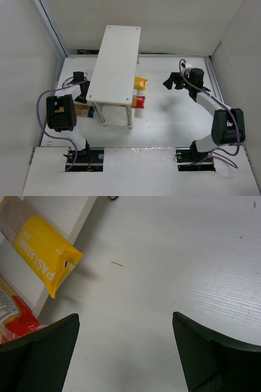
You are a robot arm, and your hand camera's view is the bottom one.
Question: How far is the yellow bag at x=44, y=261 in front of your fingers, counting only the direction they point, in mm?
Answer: 118 mm

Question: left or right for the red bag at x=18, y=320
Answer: left

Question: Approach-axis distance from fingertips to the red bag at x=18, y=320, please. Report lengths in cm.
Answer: 4.9 cm

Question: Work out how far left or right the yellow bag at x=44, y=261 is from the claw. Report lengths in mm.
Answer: 127 mm to the left

